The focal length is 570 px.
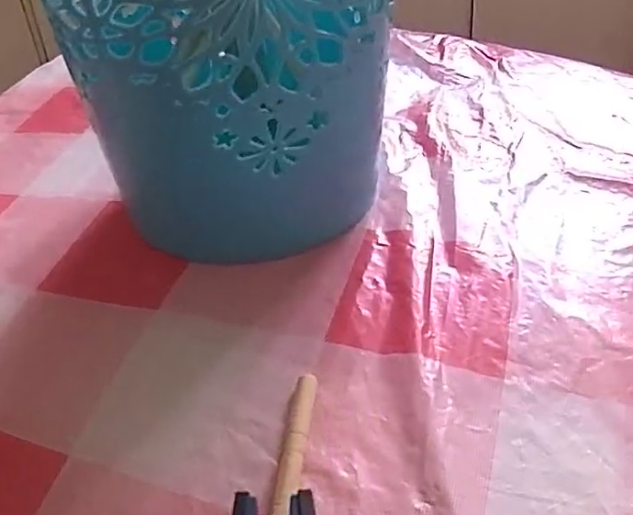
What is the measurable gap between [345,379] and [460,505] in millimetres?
48

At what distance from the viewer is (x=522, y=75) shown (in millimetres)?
312

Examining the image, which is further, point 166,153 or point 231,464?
point 166,153

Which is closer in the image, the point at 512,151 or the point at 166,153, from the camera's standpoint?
the point at 166,153

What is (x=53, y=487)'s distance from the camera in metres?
0.13

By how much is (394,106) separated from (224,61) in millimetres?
153

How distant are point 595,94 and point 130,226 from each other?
0.869 ft

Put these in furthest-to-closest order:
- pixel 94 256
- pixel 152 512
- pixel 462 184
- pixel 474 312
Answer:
pixel 462 184, pixel 94 256, pixel 474 312, pixel 152 512

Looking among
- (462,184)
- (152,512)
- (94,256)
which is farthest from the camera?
(462,184)

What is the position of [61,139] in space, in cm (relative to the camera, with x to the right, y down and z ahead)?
(-13.5, -6.9, 28.2)

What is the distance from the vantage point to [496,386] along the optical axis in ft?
0.48

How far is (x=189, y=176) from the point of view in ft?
0.55

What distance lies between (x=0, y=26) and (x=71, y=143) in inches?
50.57

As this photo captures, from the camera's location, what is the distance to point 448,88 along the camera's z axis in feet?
0.97

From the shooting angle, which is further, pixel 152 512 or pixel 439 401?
pixel 439 401

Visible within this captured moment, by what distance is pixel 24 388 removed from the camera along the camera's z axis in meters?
0.15

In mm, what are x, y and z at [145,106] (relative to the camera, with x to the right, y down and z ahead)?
(-47, -44, 151)

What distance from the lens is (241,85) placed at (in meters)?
0.15

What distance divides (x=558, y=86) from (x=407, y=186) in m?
0.15

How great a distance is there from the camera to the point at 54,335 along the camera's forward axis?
0.563 ft

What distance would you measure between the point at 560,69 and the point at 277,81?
25.2 centimetres

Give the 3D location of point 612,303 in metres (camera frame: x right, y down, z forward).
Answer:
(0.099, 0.011, 0.171)

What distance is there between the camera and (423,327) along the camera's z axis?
16.5 centimetres
